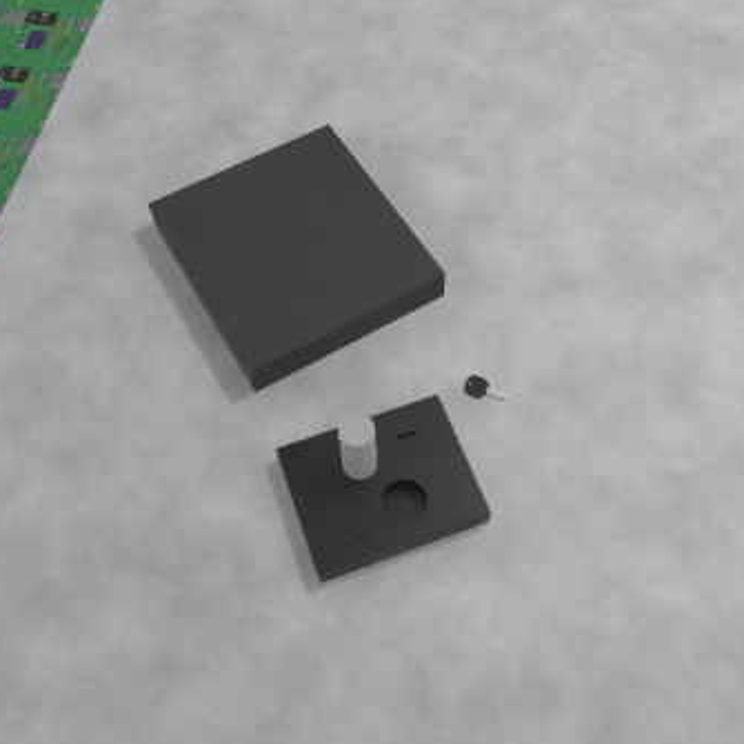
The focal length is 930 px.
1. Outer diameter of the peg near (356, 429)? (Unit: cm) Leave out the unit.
3.0
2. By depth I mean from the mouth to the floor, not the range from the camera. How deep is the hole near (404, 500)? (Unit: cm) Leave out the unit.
1.7
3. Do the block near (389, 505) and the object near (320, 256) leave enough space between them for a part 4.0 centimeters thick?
yes
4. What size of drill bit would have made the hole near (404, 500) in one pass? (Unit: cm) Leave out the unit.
3.9
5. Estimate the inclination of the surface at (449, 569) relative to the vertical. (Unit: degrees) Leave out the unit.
90
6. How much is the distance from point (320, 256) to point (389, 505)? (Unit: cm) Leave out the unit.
25.3
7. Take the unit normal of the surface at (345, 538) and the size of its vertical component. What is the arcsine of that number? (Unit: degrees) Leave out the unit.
89
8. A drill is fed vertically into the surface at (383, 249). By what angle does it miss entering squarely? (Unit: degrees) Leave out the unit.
0
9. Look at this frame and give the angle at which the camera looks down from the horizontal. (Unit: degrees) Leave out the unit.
61
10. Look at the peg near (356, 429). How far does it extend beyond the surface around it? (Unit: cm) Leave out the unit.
6.8
